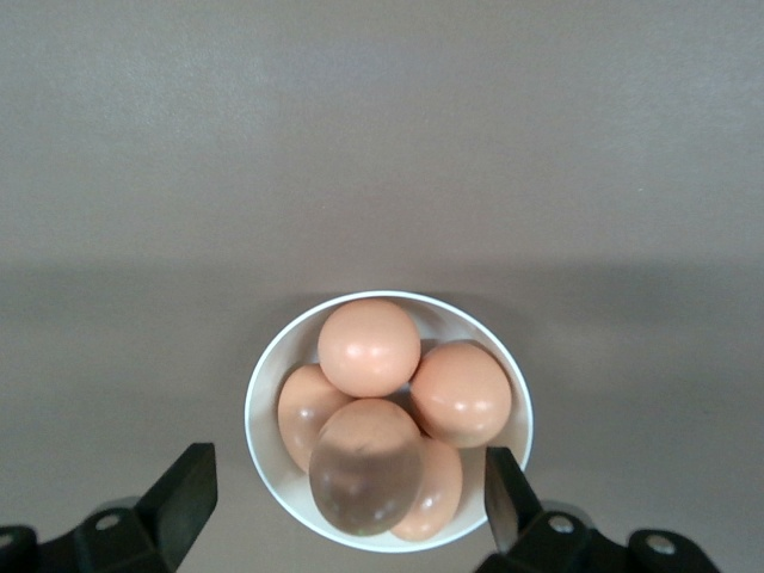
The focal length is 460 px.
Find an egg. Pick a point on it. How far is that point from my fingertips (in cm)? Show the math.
Where the fingertips would meet: at (354, 456), depth ≈ 16.4 cm
Egg: at (369, 346), depth ≈ 17.6 cm
Ahead = object depth - fingertip depth = 17.6 - 16.4 = 1.2 cm
Right of the fingertips ≈ 0.5 cm
Down from the fingertips ≈ -3.8 cm
Straight-line distance = √(ahead² + right² + down²) = √(1.2² + 0.5² + (-3.8)²) = 4.0 cm
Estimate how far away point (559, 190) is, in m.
0.21
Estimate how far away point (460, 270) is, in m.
0.22
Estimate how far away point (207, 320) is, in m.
0.23
